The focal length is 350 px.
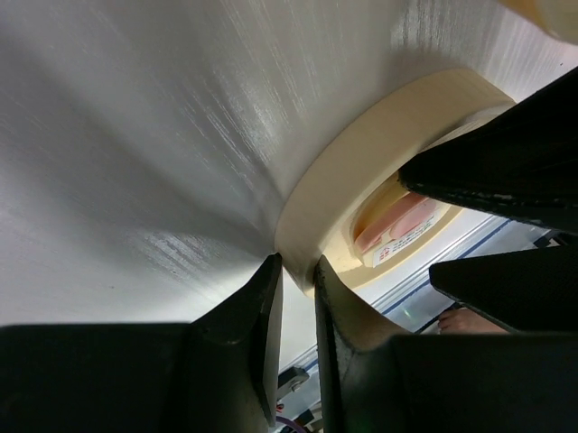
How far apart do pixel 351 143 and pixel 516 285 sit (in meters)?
0.09

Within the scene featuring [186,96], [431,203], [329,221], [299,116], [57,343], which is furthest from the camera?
[431,203]

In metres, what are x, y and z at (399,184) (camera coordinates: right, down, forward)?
(0.039, -0.012, 0.129)

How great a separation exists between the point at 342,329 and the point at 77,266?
0.07 meters

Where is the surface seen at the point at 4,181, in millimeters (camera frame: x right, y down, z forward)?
(-50, -6, 60)

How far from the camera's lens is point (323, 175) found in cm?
10.8

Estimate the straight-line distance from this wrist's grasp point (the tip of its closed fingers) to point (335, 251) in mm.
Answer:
17

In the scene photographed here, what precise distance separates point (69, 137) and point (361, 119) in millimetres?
75

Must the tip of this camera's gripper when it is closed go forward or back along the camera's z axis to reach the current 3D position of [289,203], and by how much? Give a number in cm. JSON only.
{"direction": "back", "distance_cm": 3.3}

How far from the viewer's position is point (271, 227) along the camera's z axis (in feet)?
0.41

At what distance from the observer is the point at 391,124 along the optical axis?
0.335 feet

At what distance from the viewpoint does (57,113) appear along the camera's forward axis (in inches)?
2.23

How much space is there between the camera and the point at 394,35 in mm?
86

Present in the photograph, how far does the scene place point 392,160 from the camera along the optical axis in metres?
0.10

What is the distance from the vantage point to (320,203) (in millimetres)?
110

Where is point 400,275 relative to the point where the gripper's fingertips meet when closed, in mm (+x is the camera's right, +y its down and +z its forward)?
(97, 34, 173)

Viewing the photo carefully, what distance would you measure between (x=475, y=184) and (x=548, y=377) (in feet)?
0.25

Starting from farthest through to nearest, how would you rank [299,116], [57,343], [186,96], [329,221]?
[329,221] > [299,116] > [186,96] > [57,343]

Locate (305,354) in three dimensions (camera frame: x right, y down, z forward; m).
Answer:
(0.012, 0.137, 0.351)

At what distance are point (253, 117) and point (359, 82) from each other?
3.1 cm

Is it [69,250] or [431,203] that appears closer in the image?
[69,250]

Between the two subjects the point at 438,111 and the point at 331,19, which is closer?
the point at 331,19

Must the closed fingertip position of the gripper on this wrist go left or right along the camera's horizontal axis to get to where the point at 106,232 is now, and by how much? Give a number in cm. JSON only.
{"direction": "left", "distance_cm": 4.5}

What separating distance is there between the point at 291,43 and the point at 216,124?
2.3 cm

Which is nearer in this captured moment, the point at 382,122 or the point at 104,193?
the point at 104,193

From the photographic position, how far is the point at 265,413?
7.9cm

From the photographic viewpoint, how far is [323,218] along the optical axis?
0.11 meters
